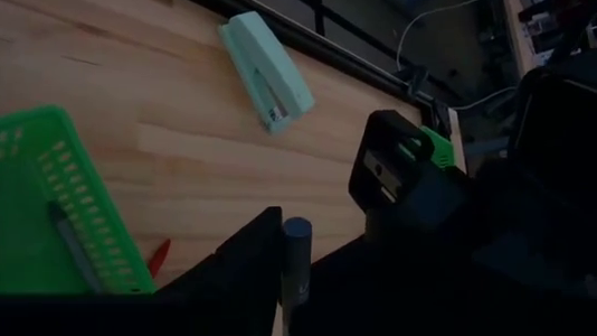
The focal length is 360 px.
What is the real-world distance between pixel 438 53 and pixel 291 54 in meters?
3.11

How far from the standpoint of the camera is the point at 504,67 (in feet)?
10.65

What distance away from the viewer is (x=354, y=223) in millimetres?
466

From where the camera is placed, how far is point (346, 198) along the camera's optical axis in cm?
46.2

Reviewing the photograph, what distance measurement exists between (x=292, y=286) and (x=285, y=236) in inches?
0.74

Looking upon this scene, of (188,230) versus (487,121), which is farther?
(487,121)

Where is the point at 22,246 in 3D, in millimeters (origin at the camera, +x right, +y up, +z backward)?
(-168, -48, -217)

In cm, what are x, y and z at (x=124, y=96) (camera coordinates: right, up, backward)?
(-13.7, 5.6, -28.3)

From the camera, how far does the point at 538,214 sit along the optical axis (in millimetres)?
133

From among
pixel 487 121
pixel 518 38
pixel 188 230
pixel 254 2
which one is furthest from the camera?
pixel 487 121

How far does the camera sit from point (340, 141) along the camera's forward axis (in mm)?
477

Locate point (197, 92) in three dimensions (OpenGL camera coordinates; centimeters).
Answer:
(-9.3, 7.0, -33.2)

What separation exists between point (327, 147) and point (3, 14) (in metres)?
0.33

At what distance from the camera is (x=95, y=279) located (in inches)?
9.30

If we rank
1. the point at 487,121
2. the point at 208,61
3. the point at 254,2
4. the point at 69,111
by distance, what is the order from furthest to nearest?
1. the point at 487,121
2. the point at 254,2
3. the point at 208,61
4. the point at 69,111

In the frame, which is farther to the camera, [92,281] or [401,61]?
[401,61]

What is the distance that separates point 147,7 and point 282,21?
158mm

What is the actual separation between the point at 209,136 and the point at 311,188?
140 mm

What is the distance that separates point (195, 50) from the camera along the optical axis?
1.109ft

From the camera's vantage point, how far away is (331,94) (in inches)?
18.97

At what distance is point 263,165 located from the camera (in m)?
0.37

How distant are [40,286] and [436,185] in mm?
236

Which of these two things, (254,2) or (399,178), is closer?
(399,178)
